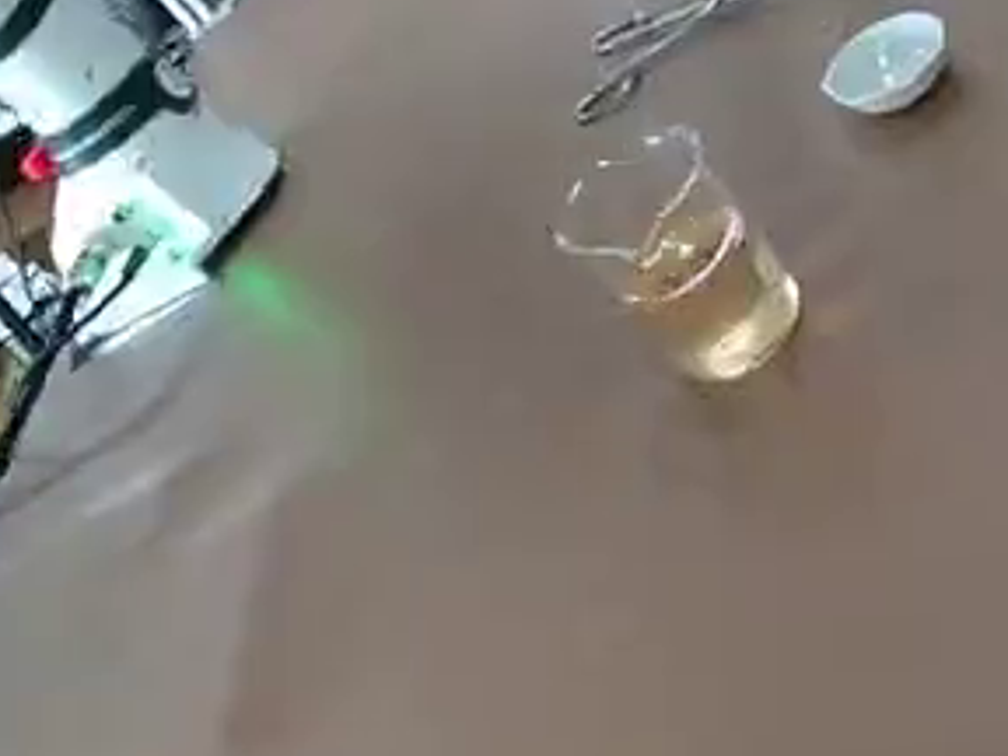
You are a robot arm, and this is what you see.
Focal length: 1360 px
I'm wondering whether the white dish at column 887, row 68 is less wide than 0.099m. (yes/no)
Yes.

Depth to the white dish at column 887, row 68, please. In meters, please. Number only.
0.699

